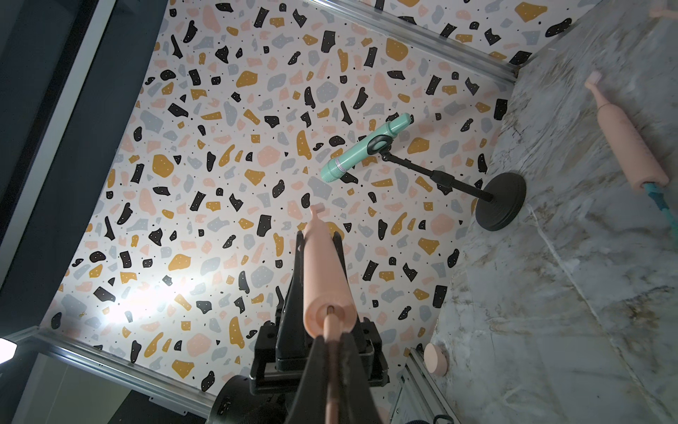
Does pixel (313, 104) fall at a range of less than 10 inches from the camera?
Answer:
no
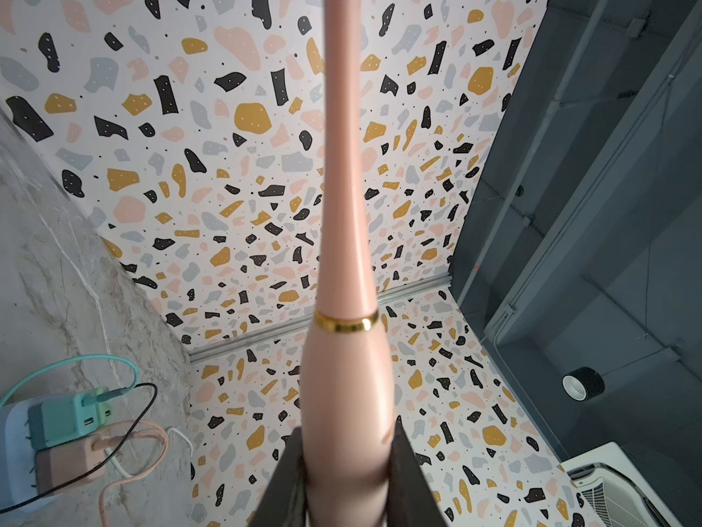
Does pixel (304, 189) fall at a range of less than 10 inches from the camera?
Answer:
no
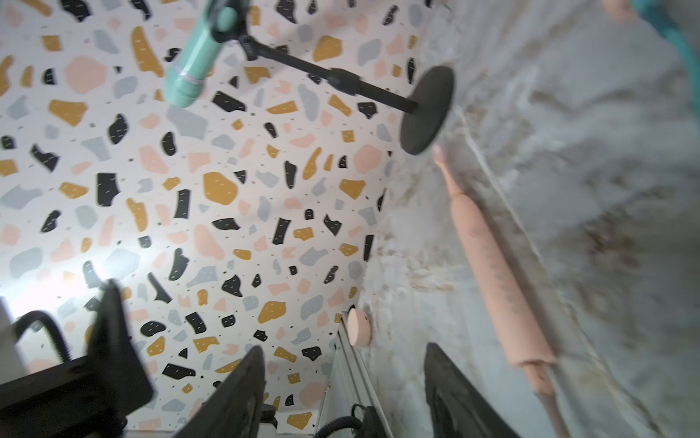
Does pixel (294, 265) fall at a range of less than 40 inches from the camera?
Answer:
yes
